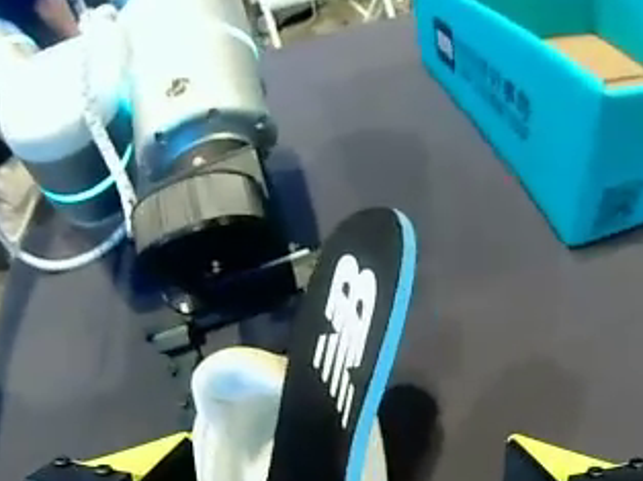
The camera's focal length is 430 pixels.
| the insole at column 336, row 377 vs pixel column 168, row 170 nearer camera | The insole at column 336, row 377. |
| front-most of pixel column 267, row 72, pixel column 119, row 426 | Pixel column 119, row 426. |
| closer one (pixel column 531, row 475, pixel column 54, row 428) | Pixel column 531, row 475. |
